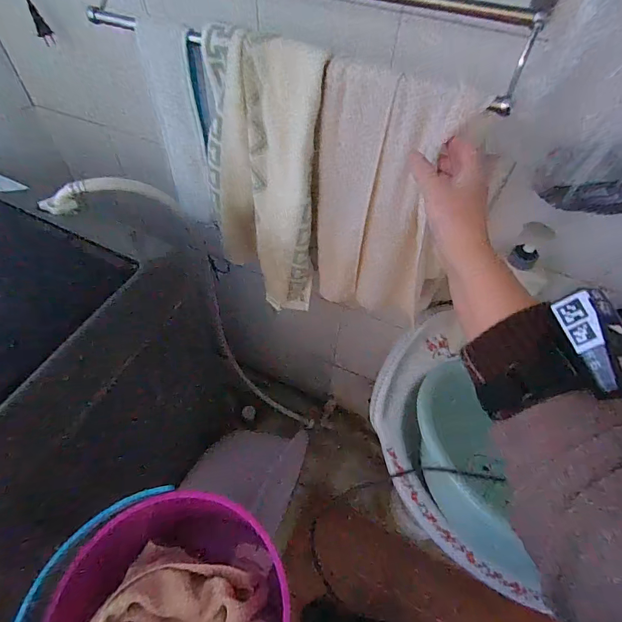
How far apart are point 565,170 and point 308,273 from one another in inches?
14.52

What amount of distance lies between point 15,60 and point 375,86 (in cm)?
82.6

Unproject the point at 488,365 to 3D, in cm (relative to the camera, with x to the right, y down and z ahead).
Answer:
(14.1, 4.3, 30.2)

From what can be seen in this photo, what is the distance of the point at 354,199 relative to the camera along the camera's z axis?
52.3 centimetres

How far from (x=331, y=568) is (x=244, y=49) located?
4.073 feet

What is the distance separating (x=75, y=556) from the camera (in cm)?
43.3

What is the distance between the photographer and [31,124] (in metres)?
0.86

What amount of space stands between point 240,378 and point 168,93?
33.75 inches

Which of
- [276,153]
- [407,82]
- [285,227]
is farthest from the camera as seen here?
[285,227]

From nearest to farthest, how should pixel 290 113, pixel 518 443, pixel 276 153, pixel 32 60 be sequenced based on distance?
pixel 518 443 < pixel 290 113 < pixel 276 153 < pixel 32 60

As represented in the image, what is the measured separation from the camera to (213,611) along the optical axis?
494mm

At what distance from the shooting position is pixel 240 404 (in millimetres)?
1224

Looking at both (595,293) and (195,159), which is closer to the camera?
(595,293)

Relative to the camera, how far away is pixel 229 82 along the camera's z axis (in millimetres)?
466

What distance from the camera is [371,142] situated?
0.46 m

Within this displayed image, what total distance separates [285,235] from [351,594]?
1.04 m

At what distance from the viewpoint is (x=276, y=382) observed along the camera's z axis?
1.31m

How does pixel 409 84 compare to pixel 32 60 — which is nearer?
pixel 409 84

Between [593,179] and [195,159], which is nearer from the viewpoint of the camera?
[593,179]

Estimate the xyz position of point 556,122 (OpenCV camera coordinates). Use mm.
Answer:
(270, -207, 418)

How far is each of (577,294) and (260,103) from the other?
403mm

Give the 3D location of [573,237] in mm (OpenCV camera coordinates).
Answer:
(404, -112, 584)

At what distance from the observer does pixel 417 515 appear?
53.6cm
